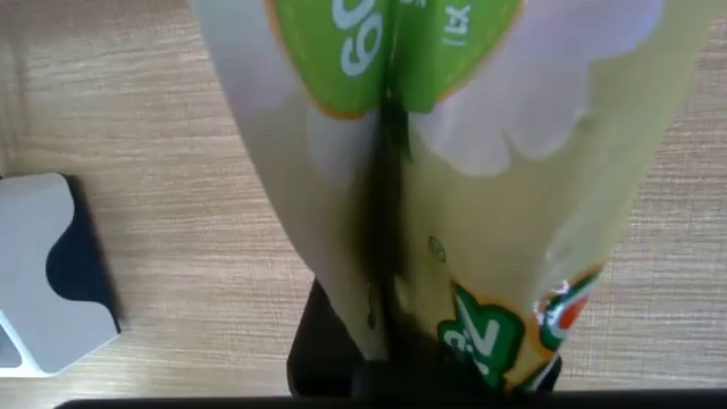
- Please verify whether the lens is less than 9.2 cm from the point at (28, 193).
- no
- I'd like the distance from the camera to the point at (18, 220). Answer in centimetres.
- about 17.8 cm
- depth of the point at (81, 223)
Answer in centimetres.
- about 20.1 cm
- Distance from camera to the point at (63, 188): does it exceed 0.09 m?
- yes
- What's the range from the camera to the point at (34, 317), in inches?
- about 7.2 in
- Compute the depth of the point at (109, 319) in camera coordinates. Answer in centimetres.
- about 21.4 cm
